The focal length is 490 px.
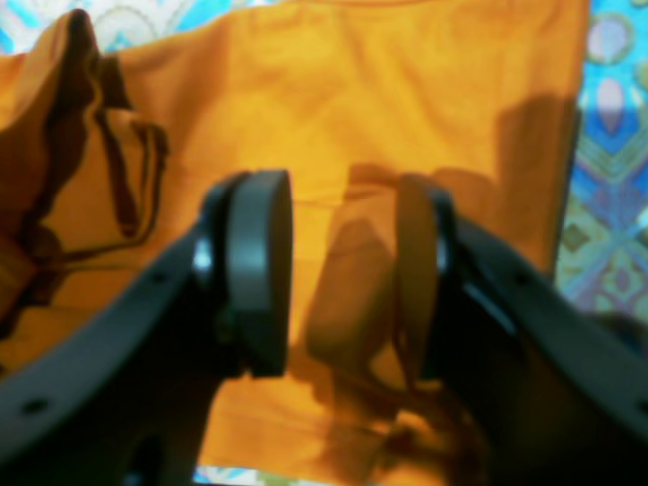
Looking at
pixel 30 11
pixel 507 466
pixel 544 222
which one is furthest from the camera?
pixel 30 11

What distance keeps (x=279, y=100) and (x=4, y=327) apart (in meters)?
0.126

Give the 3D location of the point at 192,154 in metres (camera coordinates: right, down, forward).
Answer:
(-0.048, -0.032, 0.181)

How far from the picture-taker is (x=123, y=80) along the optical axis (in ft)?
0.599

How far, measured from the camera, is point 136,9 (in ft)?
0.671

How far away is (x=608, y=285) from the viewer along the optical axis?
160mm

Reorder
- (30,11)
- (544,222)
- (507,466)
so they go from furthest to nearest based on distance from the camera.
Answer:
(30,11) > (544,222) > (507,466)

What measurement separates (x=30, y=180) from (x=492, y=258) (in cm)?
15.7

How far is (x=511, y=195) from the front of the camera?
0.156m

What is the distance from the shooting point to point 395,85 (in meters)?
0.162

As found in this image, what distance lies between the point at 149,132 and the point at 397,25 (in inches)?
3.72

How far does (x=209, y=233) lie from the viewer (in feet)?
0.285

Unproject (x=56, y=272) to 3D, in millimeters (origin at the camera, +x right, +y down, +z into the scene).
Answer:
(-96, 10, 178)

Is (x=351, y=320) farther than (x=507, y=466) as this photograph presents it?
Yes

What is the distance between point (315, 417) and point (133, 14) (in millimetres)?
177

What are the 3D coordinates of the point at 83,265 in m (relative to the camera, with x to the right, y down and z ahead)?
(-0.085, 0.008, 0.175)

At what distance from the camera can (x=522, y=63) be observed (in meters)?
0.152

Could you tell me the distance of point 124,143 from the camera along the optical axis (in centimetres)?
17.4

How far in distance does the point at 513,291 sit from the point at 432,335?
22mm

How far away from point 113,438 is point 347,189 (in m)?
0.121

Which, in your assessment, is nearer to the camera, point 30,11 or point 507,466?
point 507,466

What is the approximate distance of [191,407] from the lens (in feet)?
0.281

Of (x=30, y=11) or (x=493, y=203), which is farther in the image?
(x=30, y=11)
